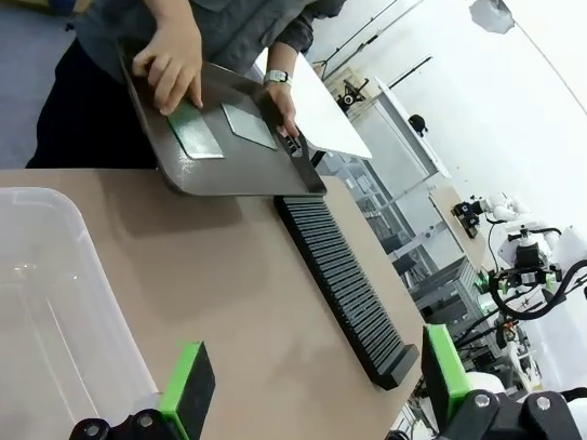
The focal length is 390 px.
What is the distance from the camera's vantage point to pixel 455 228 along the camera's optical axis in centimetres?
228.7

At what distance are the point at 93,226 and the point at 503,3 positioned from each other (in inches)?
162.68

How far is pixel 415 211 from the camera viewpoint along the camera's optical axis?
13.030 feet

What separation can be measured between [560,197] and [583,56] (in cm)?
152.5

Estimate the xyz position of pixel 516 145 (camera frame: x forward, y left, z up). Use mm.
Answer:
(3555, -2293, 788)

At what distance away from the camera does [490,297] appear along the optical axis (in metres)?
2.424

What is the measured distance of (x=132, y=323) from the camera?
420 mm

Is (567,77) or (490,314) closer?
(490,314)

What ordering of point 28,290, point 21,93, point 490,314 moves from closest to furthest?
point 28,290 → point 21,93 → point 490,314

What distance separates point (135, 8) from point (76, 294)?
48.8 cm

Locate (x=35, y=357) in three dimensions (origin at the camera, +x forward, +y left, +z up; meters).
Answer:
(0.306, 0.252, -0.130)

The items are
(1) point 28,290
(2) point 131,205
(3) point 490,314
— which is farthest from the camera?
(3) point 490,314

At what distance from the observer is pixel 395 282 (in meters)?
1.062

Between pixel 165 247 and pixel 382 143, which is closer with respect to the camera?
pixel 165 247

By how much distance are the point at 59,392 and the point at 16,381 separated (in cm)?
4.6

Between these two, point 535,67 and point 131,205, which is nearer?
point 131,205

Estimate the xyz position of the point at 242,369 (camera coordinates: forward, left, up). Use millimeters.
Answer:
(507, 70, -203)

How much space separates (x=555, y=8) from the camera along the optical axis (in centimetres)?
302.5

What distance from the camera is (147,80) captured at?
1.637 feet

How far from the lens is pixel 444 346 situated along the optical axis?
0.130 meters

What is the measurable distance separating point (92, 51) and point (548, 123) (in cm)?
409.4

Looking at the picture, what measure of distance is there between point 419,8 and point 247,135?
4.095 meters

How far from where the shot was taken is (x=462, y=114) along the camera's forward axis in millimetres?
3791
